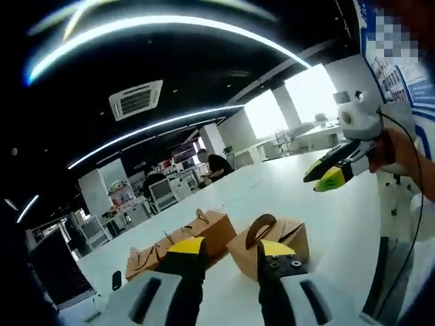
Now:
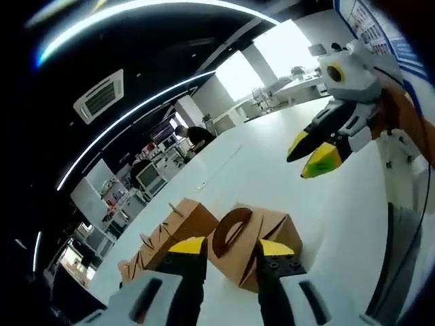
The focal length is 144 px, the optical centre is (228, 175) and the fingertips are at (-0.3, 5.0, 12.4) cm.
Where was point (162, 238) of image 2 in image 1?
[185, 237]
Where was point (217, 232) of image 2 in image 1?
[250, 228]
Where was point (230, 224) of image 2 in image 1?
[259, 225]
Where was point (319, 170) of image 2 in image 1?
[327, 185]
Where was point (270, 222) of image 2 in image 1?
[290, 227]
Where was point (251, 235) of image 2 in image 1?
[275, 237]
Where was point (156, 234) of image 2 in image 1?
[178, 233]
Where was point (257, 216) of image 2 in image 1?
[280, 223]
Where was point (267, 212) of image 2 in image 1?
[288, 221]
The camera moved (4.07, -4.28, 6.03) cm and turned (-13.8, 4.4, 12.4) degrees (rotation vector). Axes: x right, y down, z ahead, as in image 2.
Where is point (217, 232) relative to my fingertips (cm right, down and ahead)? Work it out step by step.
In image 1: (250, 228)
Lens distortion: small
Corrected for the turn = (250, 228) rotated by (13.8, -4.4, -12.4) degrees = (245, 187)
Disparity in y = 187 − 232 = -45 px
Pixels from centre = 187 − 175 = 12 px
Depth = (focal length × move down − pixels from centre × move ahead) / disparity = (144 × (-4.28) − 12 × 6.03) / (-45) = (-616.32 − 72.36) / (-45) = -688.68 / (-45) = 15.3 cm
Right of the camera ≈ -1.2 cm
Down from the camera ≈ 6.5 cm
Offset = (right, down, depth) − fingertips = (-1.2, 6.5, 15.3) − (-0.3, 5.0, 12.4) = (-0.9, 1.5, 2.9) cm
Between the fingers? no
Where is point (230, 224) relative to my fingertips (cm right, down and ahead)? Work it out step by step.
In image 1: (259, 225)
Lens distortion: small
Corrected for the turn = (259, 225) rotated by (13.8, -4.4, -12.4) degrees = (252, 182)
Disparity in y = 182 − 224 = -42 px
Pixels from centre = 182 − 175 = 7 px
Depth = (focal length × move down − pixels from centre × move ahead) / disparity = (144 × (-4.28) − 7 × 6.03) / (-42) = (-616.32 − 42.21) / (-42) = -658.53 / (-42) = 15.7 cm
Right of the camera ≈ 0.2 cm
Down from the camera ≈ 5.6 cm
Offset = (right, down, depth) − fingertips = (0.2, 5.6, 15.7) − (-0.3, 5.0, 12.4) = (0.5, 0.6, 3.3) cm
Between the fingers? no
